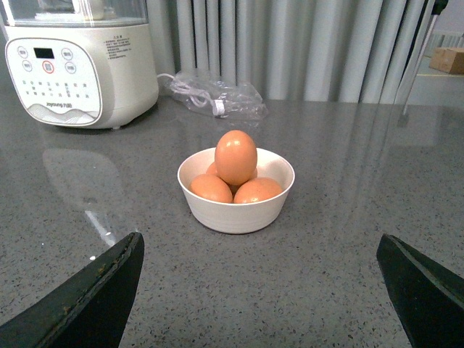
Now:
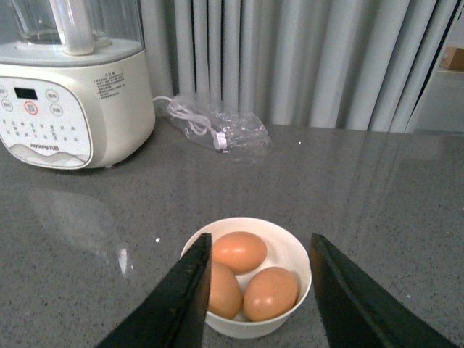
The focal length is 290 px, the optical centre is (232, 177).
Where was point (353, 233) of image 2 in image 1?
[338, 170]
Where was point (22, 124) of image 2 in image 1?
[40, 83]
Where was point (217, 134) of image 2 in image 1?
[215, 101]
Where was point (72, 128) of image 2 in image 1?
[84, 85]
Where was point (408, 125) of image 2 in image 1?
[396, 97]
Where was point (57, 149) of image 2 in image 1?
[70, 106]
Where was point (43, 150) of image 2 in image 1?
[57, 108]
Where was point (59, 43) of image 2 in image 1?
[74, 12]
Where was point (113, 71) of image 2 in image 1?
[120, 35]
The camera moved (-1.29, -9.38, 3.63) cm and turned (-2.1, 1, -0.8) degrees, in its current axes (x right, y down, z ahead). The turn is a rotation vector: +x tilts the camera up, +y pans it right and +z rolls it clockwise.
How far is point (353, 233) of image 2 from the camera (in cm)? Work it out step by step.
Match in image 1: (338, 170)
Lens distortion: small
Without the rotation = (338, 170) rotated by (2.1, -1, 0.8) degrees = (333, 161)
Parallax in y = 161 - 233 = -72 px
Pixels from centre = 161 - 177 = -16 px
Depth = (focal length × move down - pixels from centre × move ahead) / parallax = (290 × (-9.38) - (-16) × 3.63) / (-72) = (-2720.2 - (-58.08)) / (-72) = -2662.12 / (-72) = 37.0 cm
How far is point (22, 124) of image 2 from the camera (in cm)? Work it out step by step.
Match in image 1: (40, 83)
Lens distortion: small
Without the rotation = (40, 83) rotated by (2.1, -1, 0.8) degrees = (32, 67)
Parallax in y = 67 - 124 = -57 px
Pixels from centre = 67 - 177 = -110 px
Depth = (focal length × move down - pixels from centre × move ahead) / parallax = (290 × (-9.38) - (-110) × 3.63) / (-57) = (-2720.2 - (-399.3)) / (-57) = -2320.9 / (-57) = 40.7 cm
